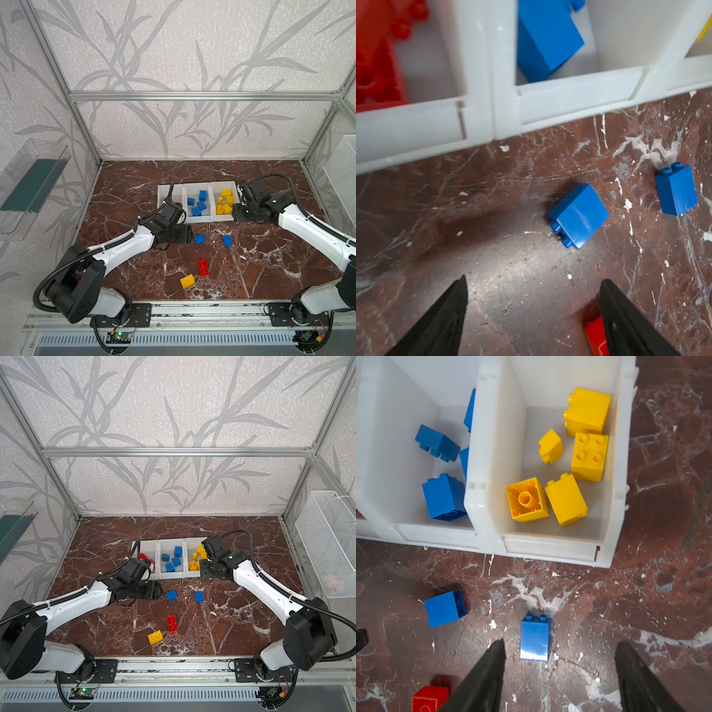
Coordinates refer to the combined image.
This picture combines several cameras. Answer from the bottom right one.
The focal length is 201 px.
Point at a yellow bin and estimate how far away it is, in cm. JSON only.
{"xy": [552, 547], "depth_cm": 19.4}
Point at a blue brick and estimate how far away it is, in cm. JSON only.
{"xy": [444, 608], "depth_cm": 23.5}
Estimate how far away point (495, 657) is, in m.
0.082
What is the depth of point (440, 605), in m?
0.236
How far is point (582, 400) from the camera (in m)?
0.205
